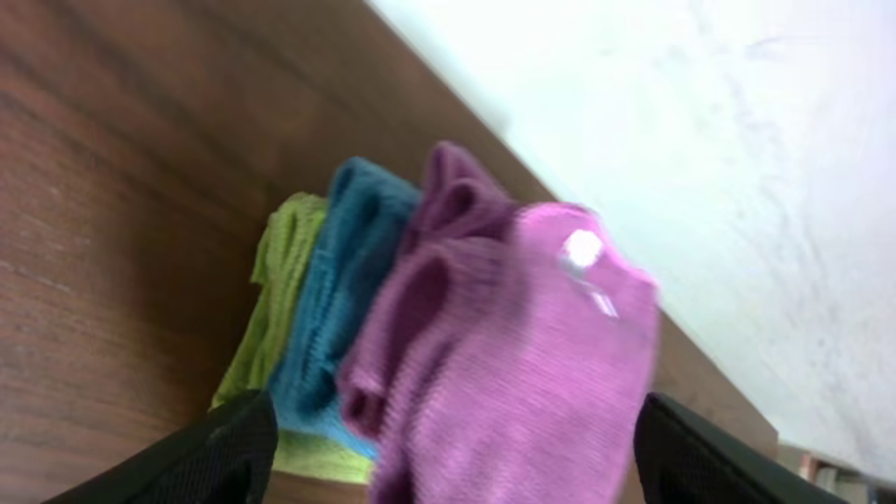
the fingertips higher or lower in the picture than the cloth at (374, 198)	lower
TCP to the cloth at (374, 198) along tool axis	4.2 inches
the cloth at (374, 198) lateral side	left
